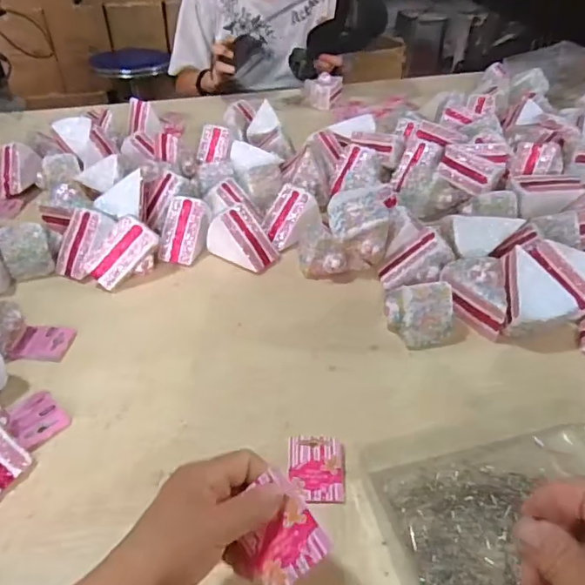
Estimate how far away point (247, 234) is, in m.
0.638
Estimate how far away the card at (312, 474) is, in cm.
44.5
